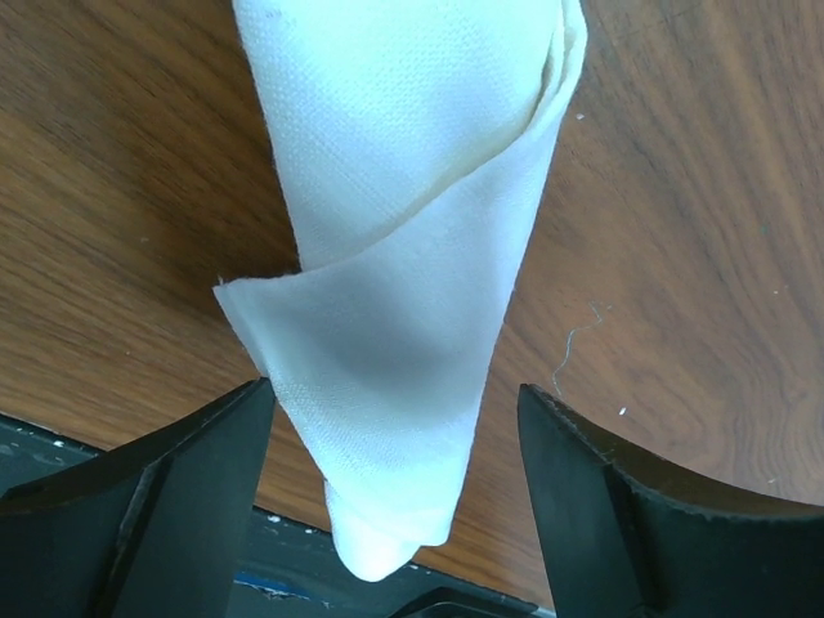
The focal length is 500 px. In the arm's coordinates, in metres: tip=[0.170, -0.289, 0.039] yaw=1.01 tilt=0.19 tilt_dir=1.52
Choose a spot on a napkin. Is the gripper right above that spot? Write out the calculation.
Napkin: at (412, 258)
Going straight down, the gripper lands at: (392, 396)
Offset right in the image ≈ 0.004 m
Offset up in the image ≈ 0.057 m
Image right, in the arm's axes = (cos(yaw), sin(yaw)) = (cos(1.01), sin(1.01)) = (0.532, 0.847)
Image up, in the arm's axes = (-sin(yaw), cos(yaw)) = (-0.847, 0.532)
Move = offset right × image right + offset up × image up = 0.004 × (0.532, 0.847) + 0.057 × (-0.847, 0.532) = (-0.046, 0.034) m
New position = tip + move = (0.170, -0.289) + (-0.046, 0.034) = (0.124, -0.255) m
Distance to move = √((-0.046)² + 0.034²) = 0.057 m
Lined up (within 0.02 m)? 0.057 ≥ 0.02, so no
